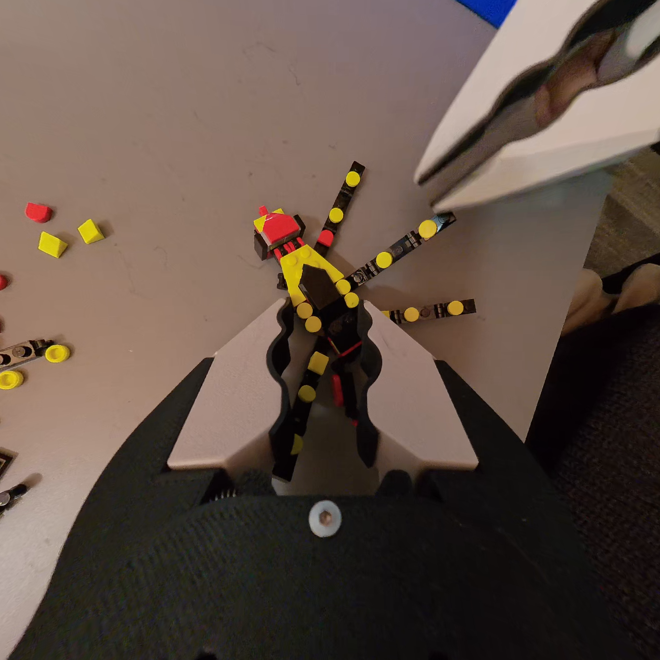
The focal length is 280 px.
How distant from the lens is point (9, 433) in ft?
0.389

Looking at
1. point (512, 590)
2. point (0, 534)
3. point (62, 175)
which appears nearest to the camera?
point (512, 590)

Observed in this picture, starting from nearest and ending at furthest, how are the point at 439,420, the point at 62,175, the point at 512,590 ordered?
the point at 512,590
the point at 439,420
the point at 62,175

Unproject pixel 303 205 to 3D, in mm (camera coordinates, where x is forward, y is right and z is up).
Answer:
(163, -16, 74)

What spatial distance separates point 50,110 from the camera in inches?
5.39

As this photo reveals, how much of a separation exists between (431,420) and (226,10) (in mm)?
251

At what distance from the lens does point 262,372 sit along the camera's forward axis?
3.47 inches

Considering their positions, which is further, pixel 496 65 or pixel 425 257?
pixel 425 257

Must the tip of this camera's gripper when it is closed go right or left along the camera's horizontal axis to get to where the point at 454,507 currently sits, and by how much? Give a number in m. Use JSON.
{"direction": "right", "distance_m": 0.025}

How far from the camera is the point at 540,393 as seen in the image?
0.188m

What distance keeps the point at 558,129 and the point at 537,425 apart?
178mm

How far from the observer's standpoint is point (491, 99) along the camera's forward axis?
3.64 inches

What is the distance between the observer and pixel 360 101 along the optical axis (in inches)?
7.13

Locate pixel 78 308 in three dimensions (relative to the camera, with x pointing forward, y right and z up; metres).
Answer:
(0.130, -0.118, 0.010)

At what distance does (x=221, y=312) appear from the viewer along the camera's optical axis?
145mm

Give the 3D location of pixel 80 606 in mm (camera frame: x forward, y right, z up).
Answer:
(43, -39, -43)

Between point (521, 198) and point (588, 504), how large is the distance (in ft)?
0.651

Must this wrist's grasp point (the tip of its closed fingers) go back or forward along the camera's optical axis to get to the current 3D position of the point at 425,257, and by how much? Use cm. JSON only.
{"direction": "forward", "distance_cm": 2.6}

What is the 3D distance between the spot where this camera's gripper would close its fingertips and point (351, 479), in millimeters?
97

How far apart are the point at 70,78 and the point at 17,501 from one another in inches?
7.95

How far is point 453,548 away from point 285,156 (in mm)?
188

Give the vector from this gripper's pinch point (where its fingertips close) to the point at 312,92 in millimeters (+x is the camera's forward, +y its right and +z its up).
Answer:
(21, -11, 134)

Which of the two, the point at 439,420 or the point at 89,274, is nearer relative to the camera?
the point at 439,420

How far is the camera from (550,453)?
0.174 metres

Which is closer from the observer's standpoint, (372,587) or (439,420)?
(372,587)

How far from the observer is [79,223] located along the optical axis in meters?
0.134

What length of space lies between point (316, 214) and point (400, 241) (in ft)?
0.175
